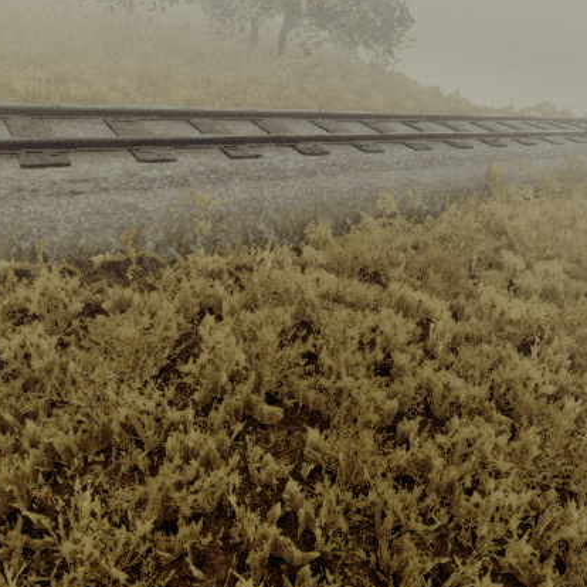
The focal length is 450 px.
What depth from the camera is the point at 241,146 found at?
7.80 metres

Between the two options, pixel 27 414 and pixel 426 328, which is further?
pixel 426 328

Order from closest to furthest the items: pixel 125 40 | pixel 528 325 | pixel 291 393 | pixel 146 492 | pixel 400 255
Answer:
1. pixel 146 492
2. pixel 291 393
3. pixel 528 325
4. pixel 400 255
5. pixel 125 40

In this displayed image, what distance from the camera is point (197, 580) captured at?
3022mm

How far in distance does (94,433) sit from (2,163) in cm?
426

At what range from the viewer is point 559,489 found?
12.2 feet

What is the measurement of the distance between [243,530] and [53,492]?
137cm

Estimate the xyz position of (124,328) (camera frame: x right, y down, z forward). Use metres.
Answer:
(-1.34, 0.27, 3.90)

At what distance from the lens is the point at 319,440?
3.70 meters

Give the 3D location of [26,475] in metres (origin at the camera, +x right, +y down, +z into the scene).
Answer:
(-1.74, 1.20, 3.31)

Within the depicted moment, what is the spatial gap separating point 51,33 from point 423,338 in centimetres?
1530

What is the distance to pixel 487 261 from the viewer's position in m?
6.91

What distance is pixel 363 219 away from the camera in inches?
281

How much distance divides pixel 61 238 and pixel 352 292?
10.7 feet

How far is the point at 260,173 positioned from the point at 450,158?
15.2 feet

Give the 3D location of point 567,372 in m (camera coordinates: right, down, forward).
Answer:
(3.21, 0.92, 4.96)

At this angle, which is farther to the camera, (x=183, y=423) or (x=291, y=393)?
(x=291, y=393)

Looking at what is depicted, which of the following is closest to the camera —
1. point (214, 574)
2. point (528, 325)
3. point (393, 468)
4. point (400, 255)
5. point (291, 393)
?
point (214, 574)

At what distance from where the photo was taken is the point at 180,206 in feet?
20.2

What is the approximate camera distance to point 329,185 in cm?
746

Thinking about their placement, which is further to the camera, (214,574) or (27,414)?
(27,414)

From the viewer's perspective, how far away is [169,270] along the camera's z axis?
5.07 meters

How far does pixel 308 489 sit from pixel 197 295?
2.54 meters
